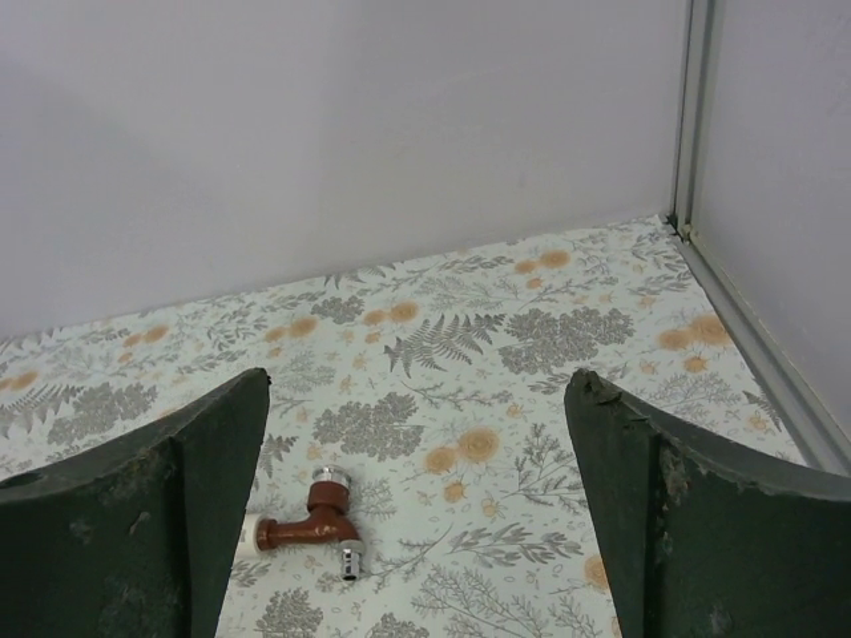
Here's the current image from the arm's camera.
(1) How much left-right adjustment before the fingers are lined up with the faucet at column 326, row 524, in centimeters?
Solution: About 8.3 centimeters to the left.
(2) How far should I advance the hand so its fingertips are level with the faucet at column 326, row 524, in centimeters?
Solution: Approx. 7.2 centimeters.
